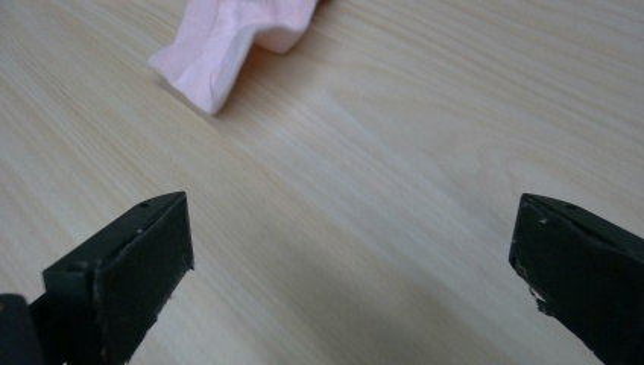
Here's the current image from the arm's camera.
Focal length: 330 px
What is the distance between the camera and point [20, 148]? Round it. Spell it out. Seven inches
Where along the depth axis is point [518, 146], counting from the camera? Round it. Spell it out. Six inches
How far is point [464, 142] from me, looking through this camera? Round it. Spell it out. Six inches
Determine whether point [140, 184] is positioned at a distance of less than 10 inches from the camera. Yes
